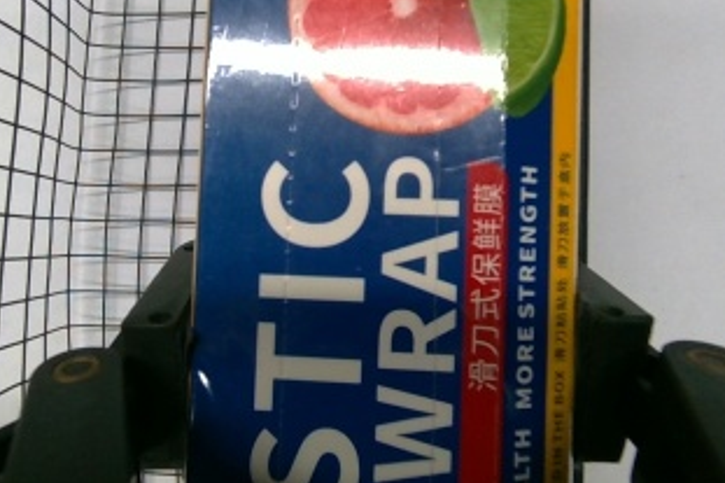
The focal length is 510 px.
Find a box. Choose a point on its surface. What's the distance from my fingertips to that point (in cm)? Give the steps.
Where the fingertips would meet: pixel (360, 262), depth ≈ 11.2 cm
Box: pixel (388, 197), depth ≈ 5.9 cm
Forward = object depth − fingertip depth = 5.9 − 11.2 = -5.3 cm
Right of the fingertips ≈ -0.1 cm
Down from the fingertips ≈ -1.1 cm
Distance = √(forward² + right² + down²) = √((-5.3)² + (-0.1)² + (-1.1)²) = 5.4 cm
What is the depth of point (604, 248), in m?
0.17
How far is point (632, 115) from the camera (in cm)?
16.5
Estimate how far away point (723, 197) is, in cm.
16.0
